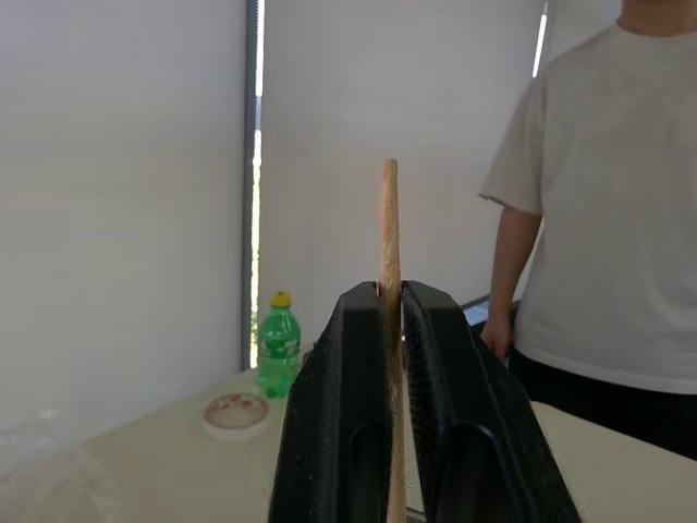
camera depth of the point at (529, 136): 85.0cm.
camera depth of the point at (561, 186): 83.4cm.
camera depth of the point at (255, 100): 87.9cm.
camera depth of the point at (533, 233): 90.8cm.
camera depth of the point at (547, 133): 83.3cm.
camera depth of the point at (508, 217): 91.2cm.
